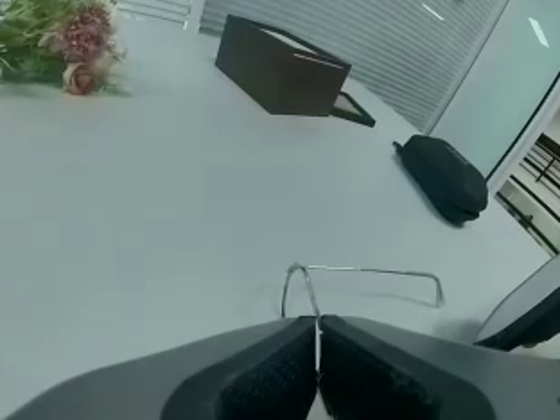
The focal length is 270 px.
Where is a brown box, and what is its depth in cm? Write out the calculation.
Position in the image: (279, 69)
Edge pixels: (285, 113), (309, 43)
Apparent size = sqrt((309 - 285)^2 + (113 - 43)^2) = 74 px
Actual size ≈ 10.1 cm
Depth = focal length * actual size / apparent size = 270 * 10.1 / 74 = 36.9 cm
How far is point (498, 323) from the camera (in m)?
0.13
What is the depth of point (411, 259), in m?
0.23
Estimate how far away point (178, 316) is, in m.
0.12
